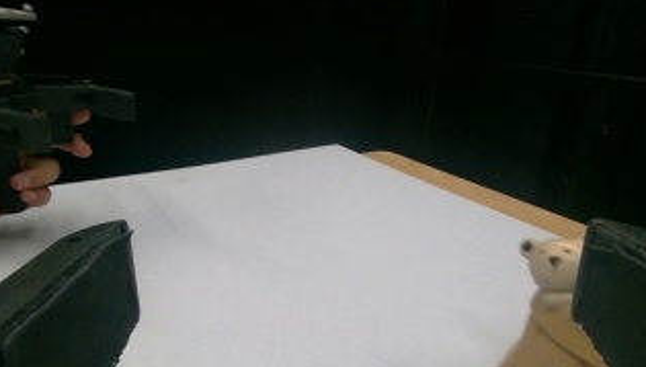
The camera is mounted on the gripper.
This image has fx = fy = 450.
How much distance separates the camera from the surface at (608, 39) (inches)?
58.0 inches or so.
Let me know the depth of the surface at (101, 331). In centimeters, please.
7.2 centimeters or so.
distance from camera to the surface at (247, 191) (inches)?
About 20.4 inches.
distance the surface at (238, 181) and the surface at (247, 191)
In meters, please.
My estimate is 0.033 meters.
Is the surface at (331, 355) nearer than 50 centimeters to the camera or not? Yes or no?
Yes
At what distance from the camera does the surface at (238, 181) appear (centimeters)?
Roughly 54.5 centimeters from the viewpoint.
